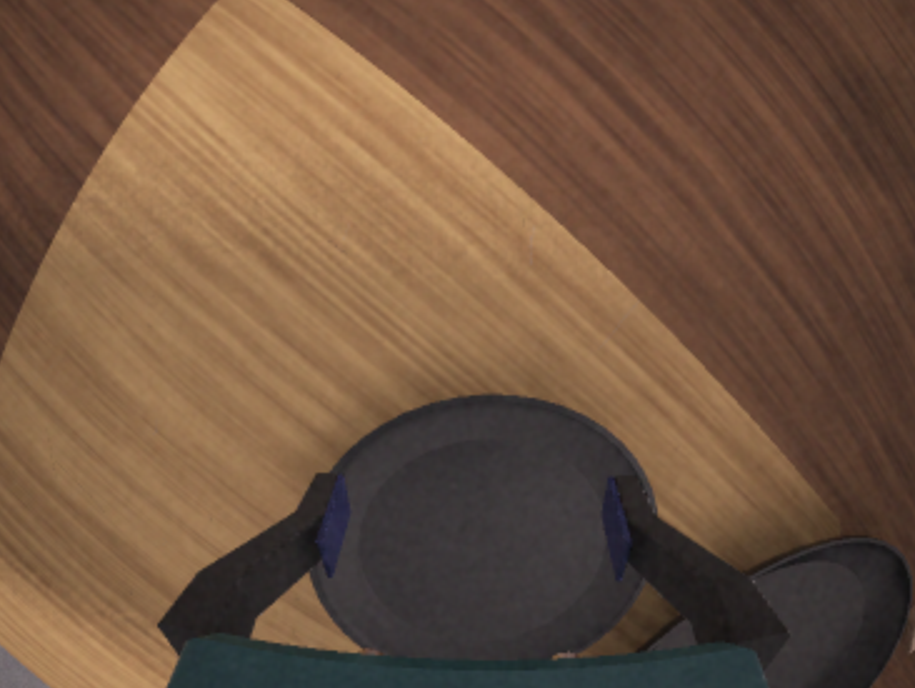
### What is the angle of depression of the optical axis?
~78°.

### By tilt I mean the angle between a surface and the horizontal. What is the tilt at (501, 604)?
~0°.

